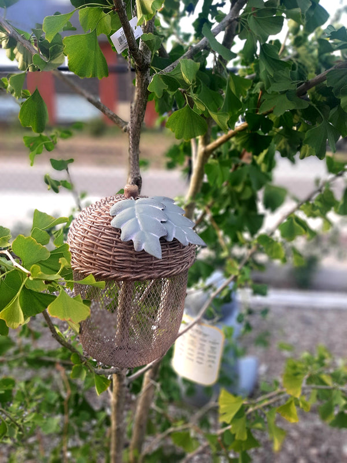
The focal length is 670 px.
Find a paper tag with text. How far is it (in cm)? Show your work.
Position in the image: (199, 353)
Endpoints: (197, 382), (200, 323)
Apparent size = √((200 − 197)² + (382 − 323)²) = 59 px
True size ≈ 10.9 cm
Depth = focal length × true size / apparent size = 670 × 10.9 / 59 = 123.8 cm
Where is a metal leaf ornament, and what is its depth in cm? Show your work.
Position in the image: (152, 224)
Endpoints: (110, 213), (205, 243)
Apparent size = √((205 − 110)² + (243 − 213)²) = 100 px
True size ≈ 12.4 cm
Depth = focal length × true size / apparent size = 670 × 12.4 / 100 = 83.1 cm
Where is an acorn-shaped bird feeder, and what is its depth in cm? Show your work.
Position in the image: (132, 276)
Endpoints: (126, 366), (135, 187)
Apparent size = √((135 − 126)² + (366 − 187)²) = 179 px
True size ≈ 23.5 cm
Depth = focal length × true size / apparent size = 670 × 23.5 / 179 = 88.0 cm
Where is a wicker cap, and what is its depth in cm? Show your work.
Position in the image: (120, 253)
Endpoints: (69, 232), (185, 269)
Apparent size = √((185 − 69)² + (269 − 232)²) = 122 px
True size ≈ 15.6 cm
Depth = focal length × true size / apparent size = 670 × 15.6 / 122 = 85.7 cm
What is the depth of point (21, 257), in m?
0.769
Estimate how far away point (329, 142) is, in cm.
87.2
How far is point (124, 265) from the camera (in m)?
0.831
